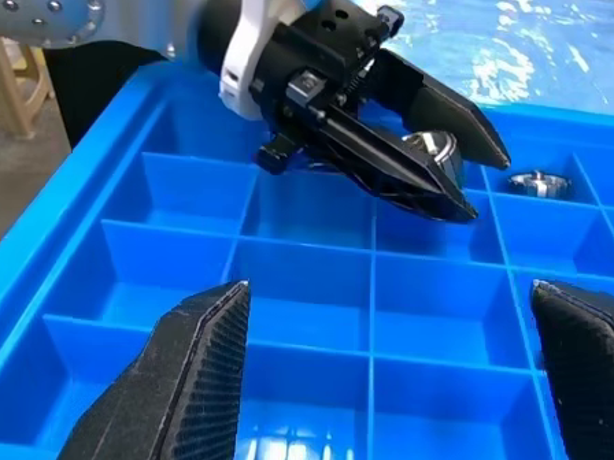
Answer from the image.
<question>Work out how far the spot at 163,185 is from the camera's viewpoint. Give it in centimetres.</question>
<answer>approximately 25.6 centimetres</answer>
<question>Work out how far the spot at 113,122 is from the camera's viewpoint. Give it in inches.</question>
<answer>approximately 9.4 inches</answer>
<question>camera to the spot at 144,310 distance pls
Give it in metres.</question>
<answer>approximately 0.219 metres</answer>
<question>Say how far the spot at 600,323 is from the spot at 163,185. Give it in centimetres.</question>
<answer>approximately 21.4 centimetres</answer>
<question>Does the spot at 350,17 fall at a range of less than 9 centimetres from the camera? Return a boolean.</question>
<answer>false</answer>
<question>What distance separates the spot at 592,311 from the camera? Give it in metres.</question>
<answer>approximately 0.079 metres</answer>
